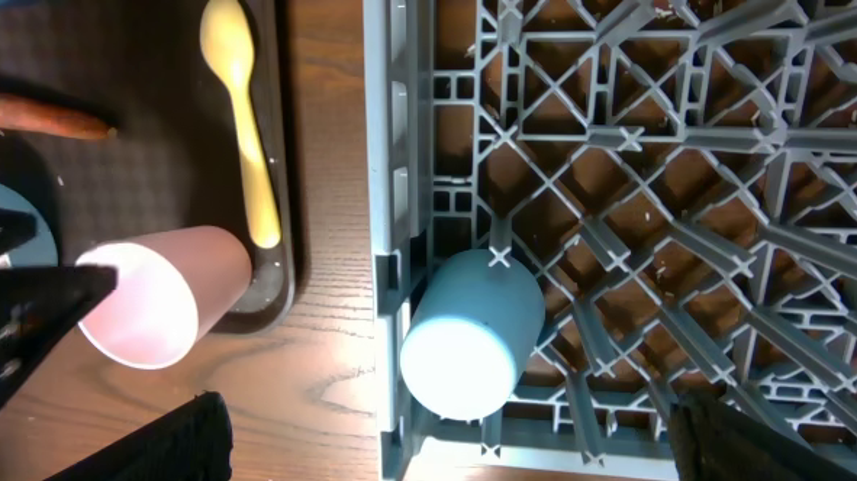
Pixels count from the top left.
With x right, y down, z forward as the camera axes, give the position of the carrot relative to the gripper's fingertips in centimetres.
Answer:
(-28.2, -13.1, 21.4)
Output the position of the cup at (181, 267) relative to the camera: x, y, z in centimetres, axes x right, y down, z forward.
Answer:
(-14.1, 0.5, 25.5)
